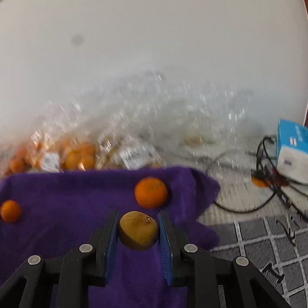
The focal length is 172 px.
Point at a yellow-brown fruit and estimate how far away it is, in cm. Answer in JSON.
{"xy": [138, 229], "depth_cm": 9.3}
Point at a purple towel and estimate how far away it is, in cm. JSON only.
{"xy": [68, 222], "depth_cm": 21.8}
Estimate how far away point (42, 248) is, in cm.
18.7
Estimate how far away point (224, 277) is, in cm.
6.2
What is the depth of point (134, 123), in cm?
28.8
